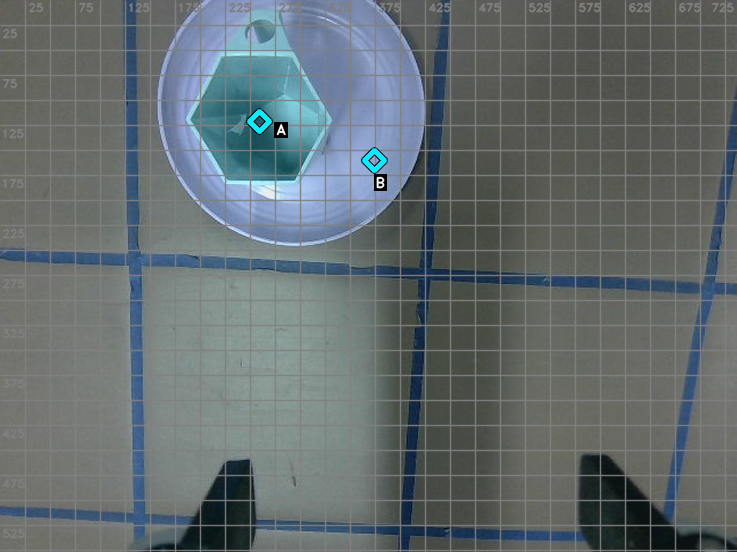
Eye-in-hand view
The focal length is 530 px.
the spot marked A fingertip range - 336 millimeters
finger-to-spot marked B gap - 309 millimeters
